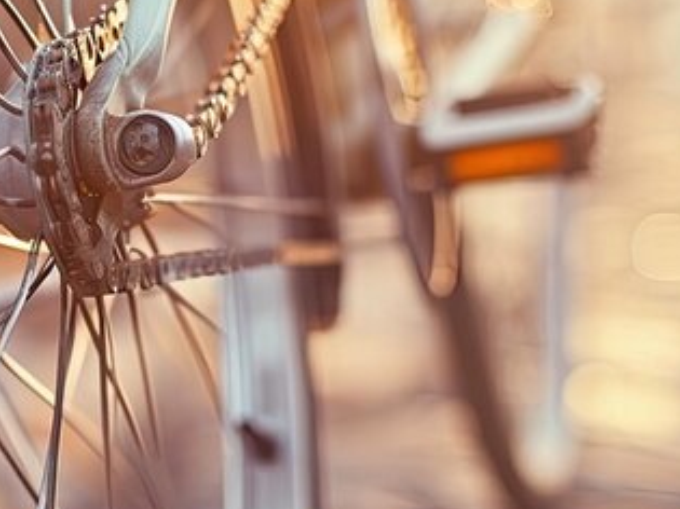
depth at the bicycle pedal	109 cm.
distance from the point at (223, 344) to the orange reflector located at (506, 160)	17 cm.
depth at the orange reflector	109 cm.
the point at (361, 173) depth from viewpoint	109 cm.
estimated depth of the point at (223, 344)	102 cm.
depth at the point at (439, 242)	111 cm.
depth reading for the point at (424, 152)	109 cm.
